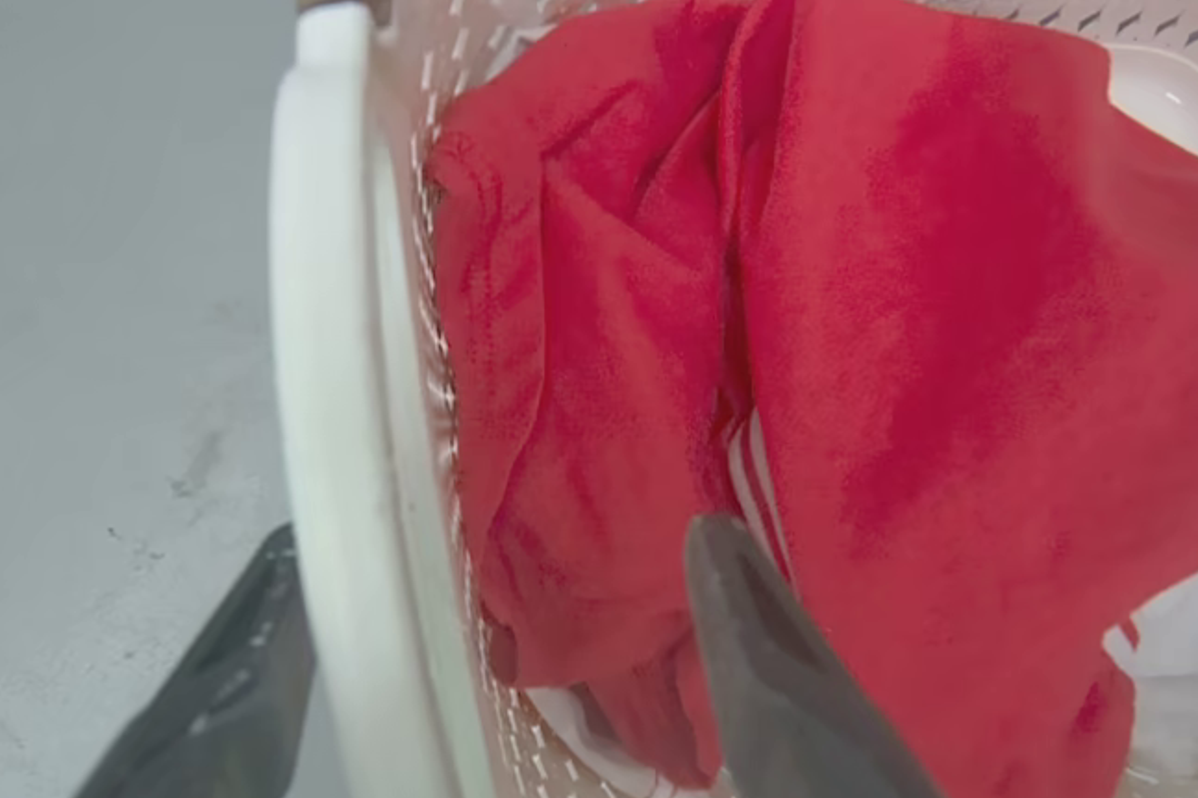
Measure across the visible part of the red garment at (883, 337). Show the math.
Real size: about 18.5 cm
Endpoints: (614, 729), (1087, 43)
Apparent size = sqrt((1087 - 614)^2 + (729 - 43)^2) = 833 px
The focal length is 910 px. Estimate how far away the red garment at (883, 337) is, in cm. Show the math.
Depth = focal length * real size / apparent size = 910 * 18.5 / 833 = 20.2 cm
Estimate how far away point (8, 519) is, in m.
0.243
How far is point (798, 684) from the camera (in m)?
0.077
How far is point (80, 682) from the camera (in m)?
0.241
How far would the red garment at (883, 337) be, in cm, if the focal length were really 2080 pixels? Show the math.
Depth = focal length * real size / apparent size = 2080 * 18.5 / 833 = 46.2 cm
